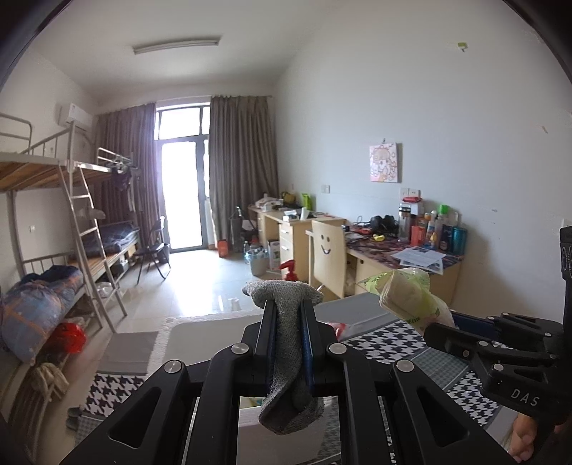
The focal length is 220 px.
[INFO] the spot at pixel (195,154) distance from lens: 3.34 m
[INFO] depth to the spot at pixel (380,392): 0.06 m
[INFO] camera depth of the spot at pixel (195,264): 3.06 m
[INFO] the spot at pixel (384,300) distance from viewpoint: 0.14 m
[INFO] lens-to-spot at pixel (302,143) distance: 2.70 m
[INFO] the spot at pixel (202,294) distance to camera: 2.23 m
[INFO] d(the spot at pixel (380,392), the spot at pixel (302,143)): 3.01 m
